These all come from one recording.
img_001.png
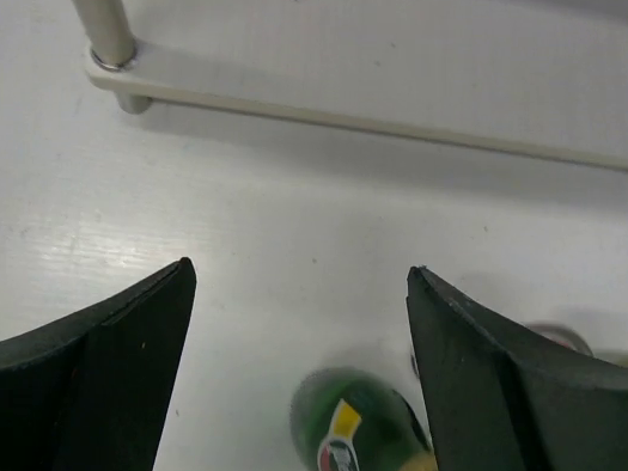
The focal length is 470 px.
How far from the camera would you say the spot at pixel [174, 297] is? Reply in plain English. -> The estimated depth of the spot at pixel [174, 297] from the camera is 132 mm.
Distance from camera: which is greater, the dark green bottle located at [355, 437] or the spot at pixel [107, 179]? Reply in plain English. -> Of the dark green bottle located at [355, 437] and the spot at pixel [107, 179], the one farther from the camera is the spot at pixel [107, 179].
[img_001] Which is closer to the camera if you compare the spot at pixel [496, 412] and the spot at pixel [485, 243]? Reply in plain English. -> In the depth comparison of the spot at pixel [496, 412] and the spot at pixel [485, 243], the closer one is the spot at pixel [496, 412].
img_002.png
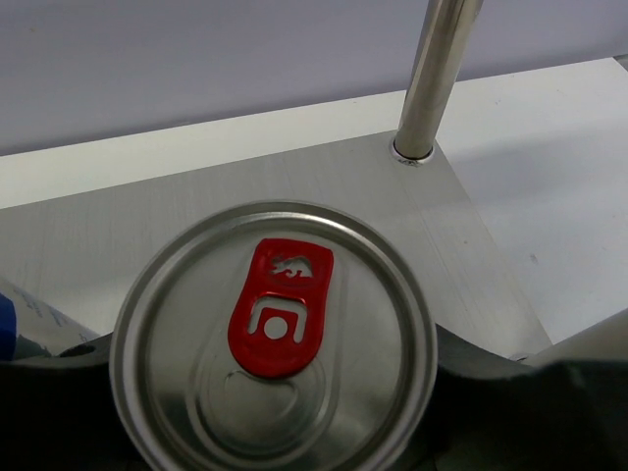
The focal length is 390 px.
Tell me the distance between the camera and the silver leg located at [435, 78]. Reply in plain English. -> Measured from the camera, the silver leg located at [435, 78] is 202 mm away.
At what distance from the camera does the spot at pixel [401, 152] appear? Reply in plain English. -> The z-distance from the camera to the spot at pixel [401, 152] is 253 mm.
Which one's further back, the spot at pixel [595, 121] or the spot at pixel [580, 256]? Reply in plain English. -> From the camera's viewpoint, the farther of the spot at pixel [595, 121] and the spot at pixel [580, 256] is the spot at pixel [595, 121].
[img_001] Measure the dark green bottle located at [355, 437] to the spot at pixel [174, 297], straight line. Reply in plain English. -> A string stretched from the dark green bottle located at [355, 437] to the spot at pixel [174, 297] would measure 130 mm.
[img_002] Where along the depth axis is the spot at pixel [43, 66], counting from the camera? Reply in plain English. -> The camera sees the spot at pixel [43, 66] at a depth of 291 mm.
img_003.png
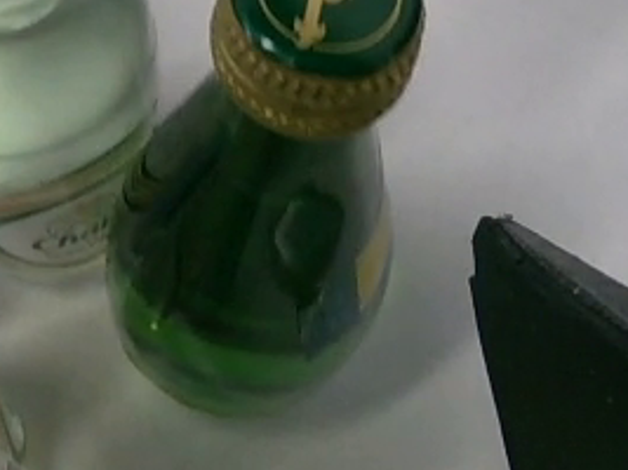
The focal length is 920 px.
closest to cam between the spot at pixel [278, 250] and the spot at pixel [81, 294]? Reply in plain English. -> Of the spot at pixel [278, 250] and the spot at pixel [81, 294], the one in front from the camera's view is the spot at pixel [278, 250].
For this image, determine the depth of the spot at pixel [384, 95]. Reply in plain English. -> Seen from the camera, the spot at pixel [384, 95] lies at a depth of 119 mm.
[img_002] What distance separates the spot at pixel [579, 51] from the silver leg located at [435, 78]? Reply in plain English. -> Taking depth into account, the spot at pixel [579, 51] and the silver leg located at [435, 78] are 324 mm apart.
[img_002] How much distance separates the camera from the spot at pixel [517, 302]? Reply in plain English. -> The camera is separated from the spot at pixel [517, 302] by 203 mm.
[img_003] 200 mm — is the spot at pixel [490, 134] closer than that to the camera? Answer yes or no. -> no
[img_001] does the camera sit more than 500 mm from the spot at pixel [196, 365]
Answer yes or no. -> no
